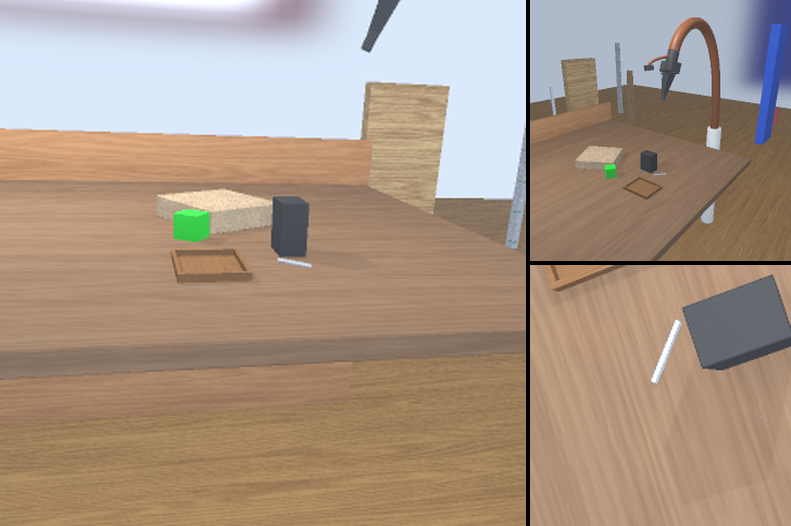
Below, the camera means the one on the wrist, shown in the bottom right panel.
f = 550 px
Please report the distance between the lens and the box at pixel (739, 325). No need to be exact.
14 in.
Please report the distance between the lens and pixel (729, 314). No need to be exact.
14 in.
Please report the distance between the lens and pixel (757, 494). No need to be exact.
17 in.
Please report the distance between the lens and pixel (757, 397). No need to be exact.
17 in.
